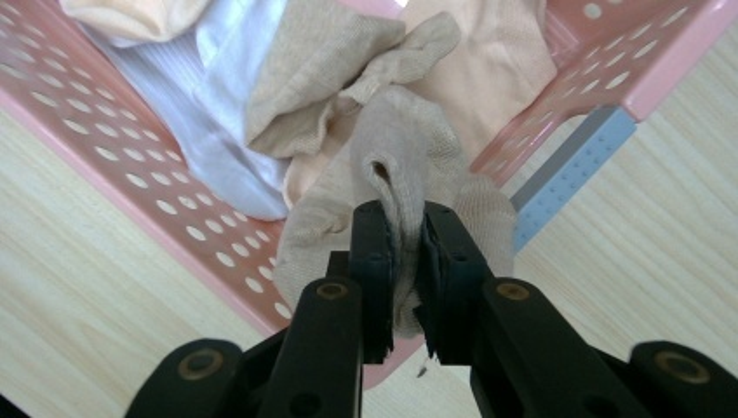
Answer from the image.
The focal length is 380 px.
Give an estimate of the distance between the surface at [357, 40] and the surface at [56, 32].
16.8 cm

From the camera, how far is the surface at [615, 208]?
21.7 cm

When you look at this photo, can you tell me which of the two, the surface at [56, 32] or the surface at [227, 86], is positioned farther away from the camera that took it?
the surface at [56, 32]

Please estimate how far the surface at [227, 86] lies from the surface at [719, 40].
26.4 cm

Let me know the depth of the surface at [383, 396].
22.7 cm

